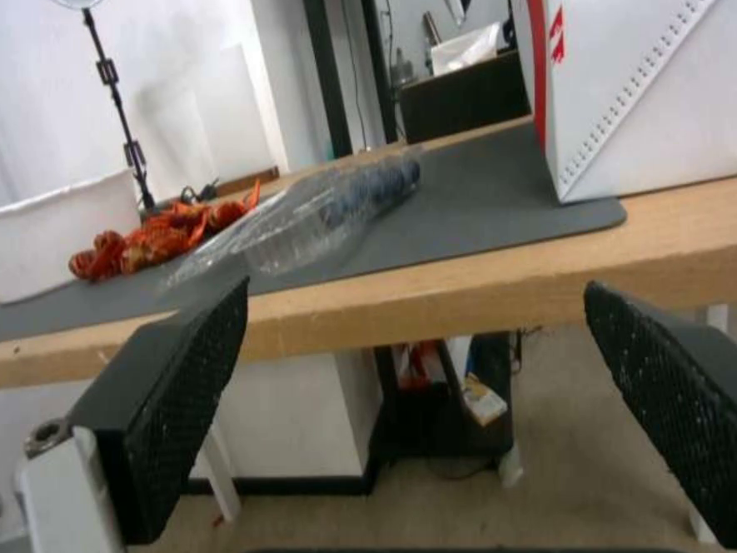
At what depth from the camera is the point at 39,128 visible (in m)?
1.082

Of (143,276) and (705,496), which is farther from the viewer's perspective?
(143,276)

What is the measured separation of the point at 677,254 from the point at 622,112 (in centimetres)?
8.3

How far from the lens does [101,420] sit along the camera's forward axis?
0.237 ft

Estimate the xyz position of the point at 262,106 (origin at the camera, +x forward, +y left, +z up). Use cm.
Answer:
(92.3, 24.0, 29.0)

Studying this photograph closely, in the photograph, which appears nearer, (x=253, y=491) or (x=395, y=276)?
(x=395, y=276)

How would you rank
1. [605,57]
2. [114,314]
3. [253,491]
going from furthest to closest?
1. [253,491]
2. [114,314]
3. [605,57]

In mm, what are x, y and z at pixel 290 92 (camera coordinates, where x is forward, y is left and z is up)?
(986, 190, 336)

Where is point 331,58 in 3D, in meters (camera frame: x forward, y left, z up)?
(1.003, 0.092, 0.406)

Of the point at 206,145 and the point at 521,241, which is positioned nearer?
the point at 521,241

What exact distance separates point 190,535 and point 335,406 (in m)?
0.588

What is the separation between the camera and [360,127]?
1.251 m

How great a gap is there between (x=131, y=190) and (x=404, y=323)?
540mm

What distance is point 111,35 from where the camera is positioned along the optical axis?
958 millimetres

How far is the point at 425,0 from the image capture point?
7.366 ft

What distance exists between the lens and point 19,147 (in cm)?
111.6

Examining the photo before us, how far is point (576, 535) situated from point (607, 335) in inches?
39.69

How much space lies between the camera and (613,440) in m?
1.086

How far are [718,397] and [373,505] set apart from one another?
3.890 ft

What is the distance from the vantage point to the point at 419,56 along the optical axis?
91.39 inches

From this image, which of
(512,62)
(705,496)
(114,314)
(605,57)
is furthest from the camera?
(512,62)

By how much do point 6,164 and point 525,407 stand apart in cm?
161.2

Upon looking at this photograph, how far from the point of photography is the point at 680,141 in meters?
0.230
